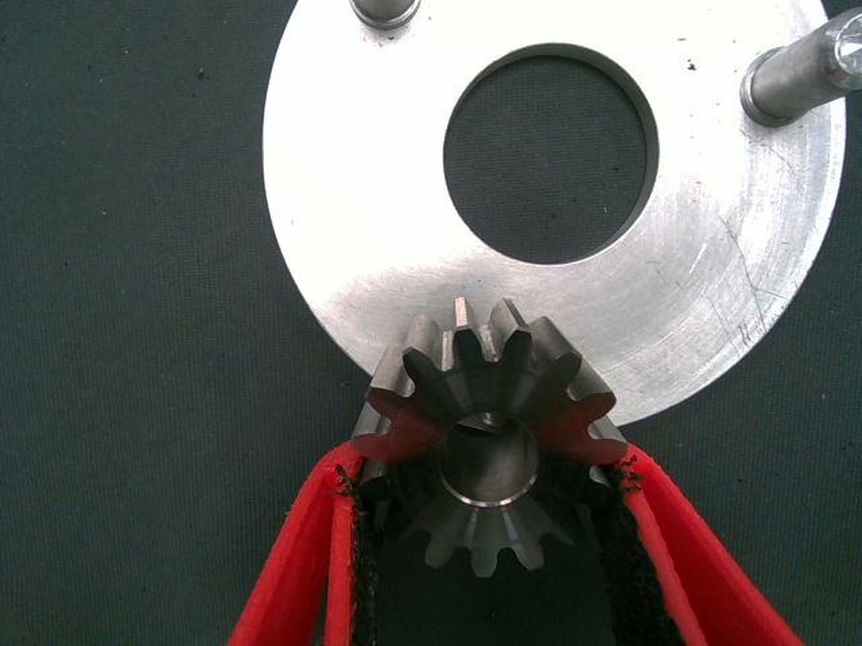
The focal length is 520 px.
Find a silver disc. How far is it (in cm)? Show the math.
Location: (714, 255)
Endpoints: (271, 211), (830, 211)
Size in pixels = 830 - 271 = 559 px
Real size: about 13.6 cm
Distance = focal length * real size / size in pixels = 520 * 13.6 / 559 = 12.7 cm
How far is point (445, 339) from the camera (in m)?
0.090
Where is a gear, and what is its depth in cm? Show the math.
Location: (480, 407)
Endpoints: (401, 501), (582, 361)
Size in pixels = sqrt((582 - 401)^2 + (501 - 361)^2) = 229 px
Real size: about 3.6 cm
Distance = focal length * real size / size in pixels = 520 * 3.6 / 229 = 8.2 cm
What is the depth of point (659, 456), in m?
0.141
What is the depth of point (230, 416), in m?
0.142
